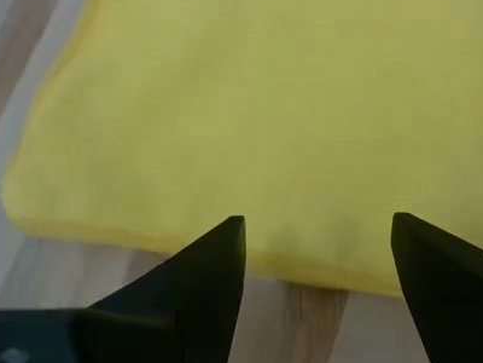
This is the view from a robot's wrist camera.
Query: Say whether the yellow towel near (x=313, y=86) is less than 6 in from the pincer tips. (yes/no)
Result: yes
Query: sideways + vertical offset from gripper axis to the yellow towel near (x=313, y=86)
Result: 0.1 in to the right, 1.3 in up
